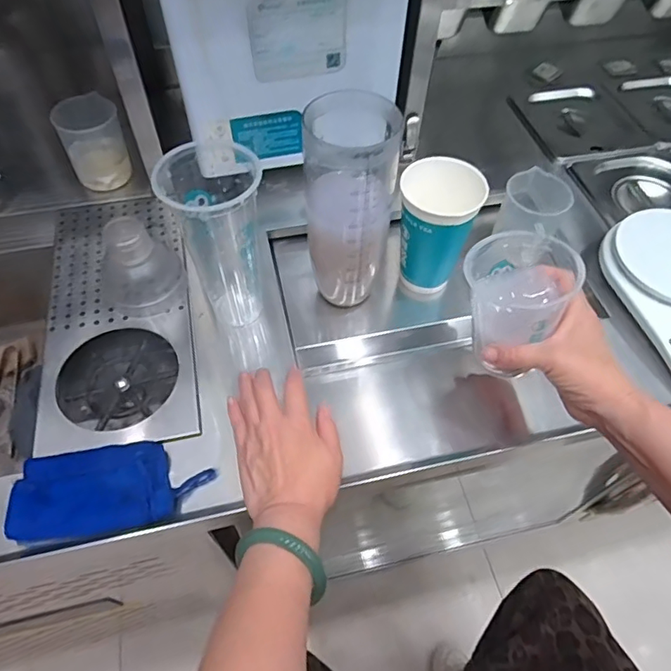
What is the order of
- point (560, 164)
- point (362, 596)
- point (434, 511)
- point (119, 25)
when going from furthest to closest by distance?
point (434, 511) > point (362, 596) > point (560, 164) > point (119, 25)

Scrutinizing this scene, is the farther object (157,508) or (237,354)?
(237,354)

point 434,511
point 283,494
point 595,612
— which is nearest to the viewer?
point 283,494

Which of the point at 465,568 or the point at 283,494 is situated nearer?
the point at 283,494

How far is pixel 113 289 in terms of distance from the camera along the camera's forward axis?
1.839 feet

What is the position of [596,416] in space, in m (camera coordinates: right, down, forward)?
(0.195, 0.060, 0.385)

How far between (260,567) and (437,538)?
92.8cm

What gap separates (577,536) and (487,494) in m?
0.246

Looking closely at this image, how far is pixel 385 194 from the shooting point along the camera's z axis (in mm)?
480

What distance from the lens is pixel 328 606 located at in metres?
1.017

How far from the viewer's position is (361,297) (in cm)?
61.4

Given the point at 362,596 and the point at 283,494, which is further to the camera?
the point at 362,596

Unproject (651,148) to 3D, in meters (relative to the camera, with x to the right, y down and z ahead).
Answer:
(0.439, -0.259, 0.714)

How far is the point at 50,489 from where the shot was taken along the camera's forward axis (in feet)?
1.372

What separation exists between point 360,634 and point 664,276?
2.782 ft

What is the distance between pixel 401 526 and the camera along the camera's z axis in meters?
1.188

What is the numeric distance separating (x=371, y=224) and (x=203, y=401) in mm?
316

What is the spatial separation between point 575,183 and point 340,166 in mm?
397

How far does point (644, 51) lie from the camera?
847 mm

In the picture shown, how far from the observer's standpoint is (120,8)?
18.87 inches

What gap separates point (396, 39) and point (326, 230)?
0.238 meters

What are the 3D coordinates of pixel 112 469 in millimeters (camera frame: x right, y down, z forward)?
(-184, 111, 424)

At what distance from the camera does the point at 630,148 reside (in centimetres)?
71.3
